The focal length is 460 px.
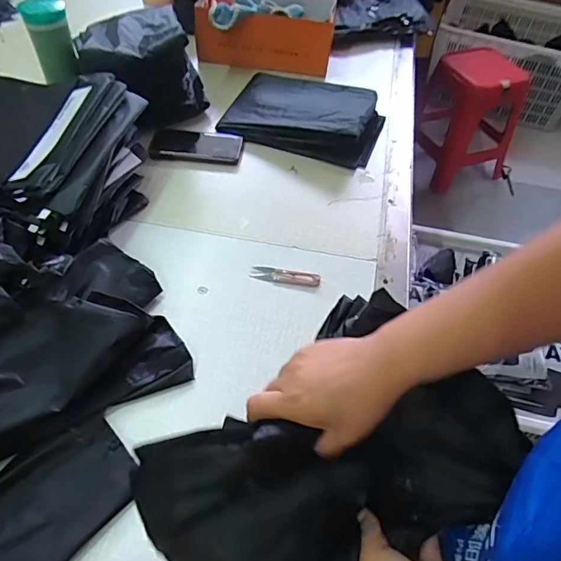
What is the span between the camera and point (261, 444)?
0.346 meters

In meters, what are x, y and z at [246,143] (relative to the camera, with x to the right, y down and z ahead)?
(-0.068, -0.264, 0.917)

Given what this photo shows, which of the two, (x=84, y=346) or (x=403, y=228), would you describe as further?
(x=403, y=228)

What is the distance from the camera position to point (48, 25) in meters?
0.817

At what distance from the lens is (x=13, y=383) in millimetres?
504

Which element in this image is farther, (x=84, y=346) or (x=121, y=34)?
(x=121, y=34)

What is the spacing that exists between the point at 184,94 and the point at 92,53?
0.168m

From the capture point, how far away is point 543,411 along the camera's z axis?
114.9 cm

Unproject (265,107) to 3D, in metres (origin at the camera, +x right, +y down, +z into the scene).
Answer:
(-0.032, -0.341, 0.938)

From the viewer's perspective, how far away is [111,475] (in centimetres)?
49.0

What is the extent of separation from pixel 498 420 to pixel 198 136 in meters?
0.761

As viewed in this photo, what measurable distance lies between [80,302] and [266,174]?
1.411 ft

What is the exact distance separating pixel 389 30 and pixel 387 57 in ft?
0.325

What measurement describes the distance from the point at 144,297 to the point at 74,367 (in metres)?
0.146

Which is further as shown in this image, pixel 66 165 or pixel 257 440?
pixel 66 165

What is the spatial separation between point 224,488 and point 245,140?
70.9 centimetres

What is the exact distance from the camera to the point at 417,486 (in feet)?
1.220

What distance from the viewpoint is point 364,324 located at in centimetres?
40.6

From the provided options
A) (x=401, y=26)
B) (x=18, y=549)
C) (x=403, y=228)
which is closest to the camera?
(x=18, y=549)

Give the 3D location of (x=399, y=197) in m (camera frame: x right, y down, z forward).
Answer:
(0.212, -0.148, 0.850)

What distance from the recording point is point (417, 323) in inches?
14.10

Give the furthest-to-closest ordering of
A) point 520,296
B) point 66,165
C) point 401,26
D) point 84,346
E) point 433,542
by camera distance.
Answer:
point 401,26 → point 66,165 → point 84,346 → point 433,542 → point 520,296

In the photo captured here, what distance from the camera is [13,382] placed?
50.4 cm
